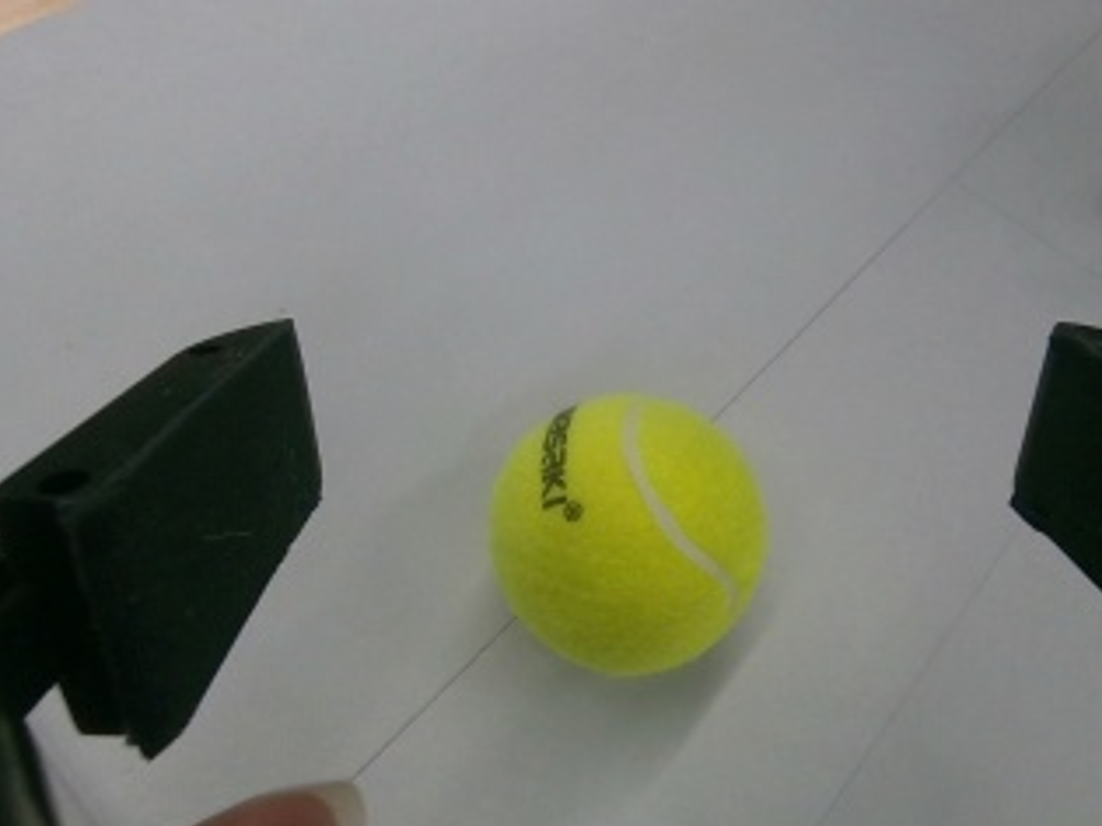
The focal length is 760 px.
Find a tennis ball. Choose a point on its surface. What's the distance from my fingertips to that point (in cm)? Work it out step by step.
Where the fingertips would meet: at (652, 387), depth ≈ 10.8 cm
Tennis ball: at (627, 509), depth ≈ 15.7 cm
Forward = object depth − fingertip depth = 15.7 − 10.8 = 4.9 cm
Right of the fingertips ≈ -0.3 cm
Down from the fingertips ≈ 2.3 cm
Distance = √(forward² + right² + down²) = √(4.9² + (-0.3)² + 2.3²) = 5.4 cm
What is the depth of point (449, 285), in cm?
25.5
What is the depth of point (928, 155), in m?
0.315
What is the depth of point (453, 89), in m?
0.299
